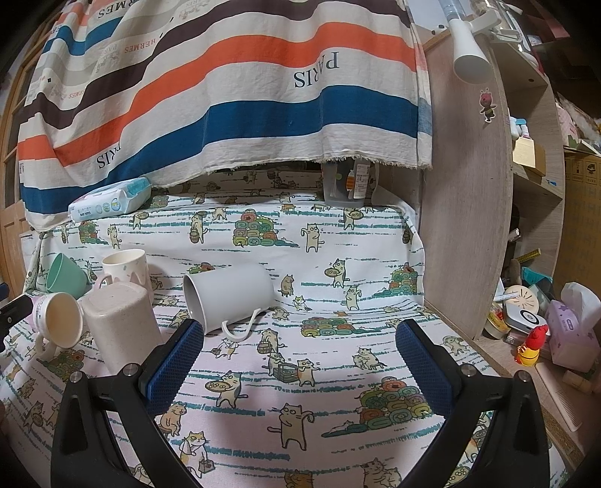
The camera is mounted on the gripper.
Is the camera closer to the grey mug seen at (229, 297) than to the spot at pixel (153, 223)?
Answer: Yes.
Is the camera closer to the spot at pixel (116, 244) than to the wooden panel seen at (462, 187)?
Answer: No.
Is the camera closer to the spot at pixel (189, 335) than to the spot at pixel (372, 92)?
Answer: Yes.
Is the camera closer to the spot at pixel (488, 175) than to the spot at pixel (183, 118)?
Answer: Yes.
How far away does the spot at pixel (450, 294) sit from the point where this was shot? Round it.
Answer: Approximately 31 cm.
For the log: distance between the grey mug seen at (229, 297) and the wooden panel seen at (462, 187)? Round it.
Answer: Approximately 36 cm.
